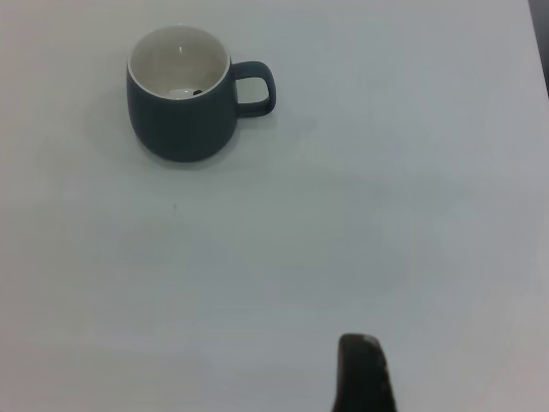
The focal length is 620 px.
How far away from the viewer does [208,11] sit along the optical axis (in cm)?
63.9

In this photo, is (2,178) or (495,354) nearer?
(495,354)

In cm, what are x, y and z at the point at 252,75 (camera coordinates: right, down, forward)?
(-2.0, -11.4, 54.0)

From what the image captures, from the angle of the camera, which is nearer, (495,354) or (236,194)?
(495,354)

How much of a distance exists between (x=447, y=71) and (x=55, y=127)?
0.376 meters

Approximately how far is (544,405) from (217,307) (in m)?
0.252

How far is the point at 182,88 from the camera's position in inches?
22.77

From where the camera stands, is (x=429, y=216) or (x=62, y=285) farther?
(x=429, y=216)

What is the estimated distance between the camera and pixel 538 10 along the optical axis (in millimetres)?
848

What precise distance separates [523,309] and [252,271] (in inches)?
8.53

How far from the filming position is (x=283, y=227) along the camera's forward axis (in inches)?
20.57

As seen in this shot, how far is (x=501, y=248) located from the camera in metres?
0.526

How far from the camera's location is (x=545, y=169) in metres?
0.569

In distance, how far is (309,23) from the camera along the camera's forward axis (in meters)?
0.640

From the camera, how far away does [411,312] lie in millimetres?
493

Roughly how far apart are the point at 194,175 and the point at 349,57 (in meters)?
0.203

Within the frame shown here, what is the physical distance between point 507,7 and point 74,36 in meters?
0.448

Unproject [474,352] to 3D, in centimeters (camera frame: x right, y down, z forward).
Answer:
(15.2, 11.1, 48.0)

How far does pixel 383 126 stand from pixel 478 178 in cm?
9.6

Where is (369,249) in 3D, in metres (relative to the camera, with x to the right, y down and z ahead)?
(0.079, 0.036, 0.517)

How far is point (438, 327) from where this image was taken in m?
0.488
